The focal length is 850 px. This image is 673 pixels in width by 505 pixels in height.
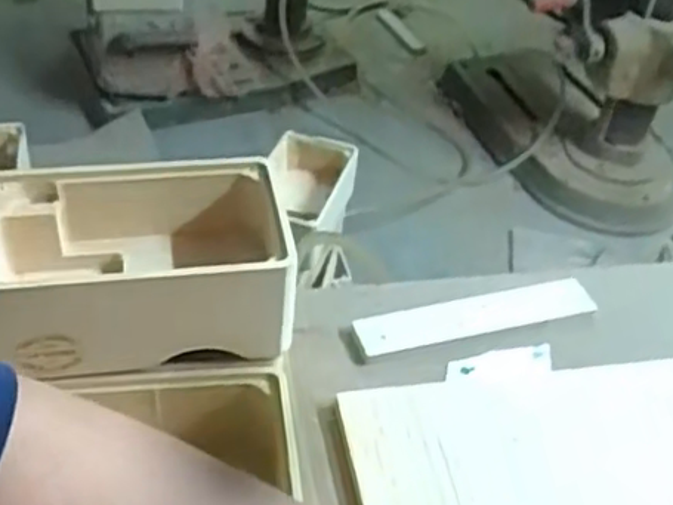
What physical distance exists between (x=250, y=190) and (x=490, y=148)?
949mm

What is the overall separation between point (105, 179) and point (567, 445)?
0.244 meters

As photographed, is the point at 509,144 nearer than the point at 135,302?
No

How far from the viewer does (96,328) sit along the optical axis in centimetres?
33.0

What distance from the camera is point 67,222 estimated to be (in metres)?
0.375

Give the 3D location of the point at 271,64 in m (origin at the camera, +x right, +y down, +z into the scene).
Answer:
(-0.102, -0.294, 1.315)

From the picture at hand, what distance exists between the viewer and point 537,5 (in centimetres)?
102.6

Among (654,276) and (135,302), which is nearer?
(135,302)

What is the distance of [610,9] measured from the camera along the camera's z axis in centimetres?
107.5

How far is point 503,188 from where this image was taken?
1.212 meters

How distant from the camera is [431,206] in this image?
1.182 metres

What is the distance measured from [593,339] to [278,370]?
0.196m

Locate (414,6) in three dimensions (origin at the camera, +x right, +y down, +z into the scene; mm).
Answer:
(144, -453, 1562)

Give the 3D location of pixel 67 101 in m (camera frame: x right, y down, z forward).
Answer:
(-0.406, -0.227, 1.255)

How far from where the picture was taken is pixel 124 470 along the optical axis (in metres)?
0.206

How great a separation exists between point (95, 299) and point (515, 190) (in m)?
0.961

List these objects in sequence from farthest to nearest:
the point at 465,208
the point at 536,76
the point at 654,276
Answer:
1. the point at 536,76
2. the point at 465,208
3. the point at 654,276

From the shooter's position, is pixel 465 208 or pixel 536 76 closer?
pixel 465 208

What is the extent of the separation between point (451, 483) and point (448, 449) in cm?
1.8

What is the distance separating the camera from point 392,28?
1.561 meters

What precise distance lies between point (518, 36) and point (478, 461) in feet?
4.341

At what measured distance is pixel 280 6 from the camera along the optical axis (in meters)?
1.309

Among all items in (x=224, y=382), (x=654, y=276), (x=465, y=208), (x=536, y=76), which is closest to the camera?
(x=224, y=382)
